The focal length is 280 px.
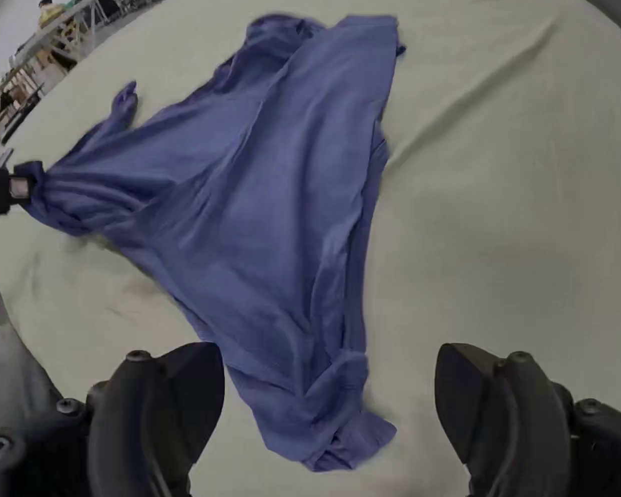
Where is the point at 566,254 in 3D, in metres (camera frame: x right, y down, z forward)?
(0.183, 0.010, 0.149)

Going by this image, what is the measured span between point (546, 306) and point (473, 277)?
0.188 feet

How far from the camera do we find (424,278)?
17.6 cm

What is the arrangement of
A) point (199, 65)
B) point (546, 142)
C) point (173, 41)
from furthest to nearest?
point (173, 41) > point (199, 65) > point (546, 142)

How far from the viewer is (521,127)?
0.665ft

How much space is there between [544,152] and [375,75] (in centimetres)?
18.6

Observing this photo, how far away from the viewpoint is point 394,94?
0.819 feet

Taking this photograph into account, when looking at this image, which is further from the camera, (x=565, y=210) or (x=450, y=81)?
(x=450, y=81)

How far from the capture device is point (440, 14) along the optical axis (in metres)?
0.34

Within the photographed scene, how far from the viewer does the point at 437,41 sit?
290 millimetres

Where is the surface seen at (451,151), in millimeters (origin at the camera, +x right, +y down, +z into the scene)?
(117, -79, 206)

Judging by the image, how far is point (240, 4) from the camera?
529 millimetres

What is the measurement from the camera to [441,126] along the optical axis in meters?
0.22

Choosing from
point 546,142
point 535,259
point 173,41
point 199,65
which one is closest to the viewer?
point 535,259

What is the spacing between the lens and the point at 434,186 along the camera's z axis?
195 mm

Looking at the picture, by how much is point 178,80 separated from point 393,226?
400 millimetres

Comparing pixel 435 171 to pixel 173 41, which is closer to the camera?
pixel 435 171

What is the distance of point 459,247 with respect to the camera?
172 mm

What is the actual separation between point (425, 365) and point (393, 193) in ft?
0.40

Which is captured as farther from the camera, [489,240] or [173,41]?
[173,41]

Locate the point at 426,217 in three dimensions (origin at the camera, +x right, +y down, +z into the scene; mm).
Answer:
(81, -21, 186)

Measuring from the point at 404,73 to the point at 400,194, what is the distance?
172mm

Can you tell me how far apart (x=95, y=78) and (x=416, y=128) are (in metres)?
0.84
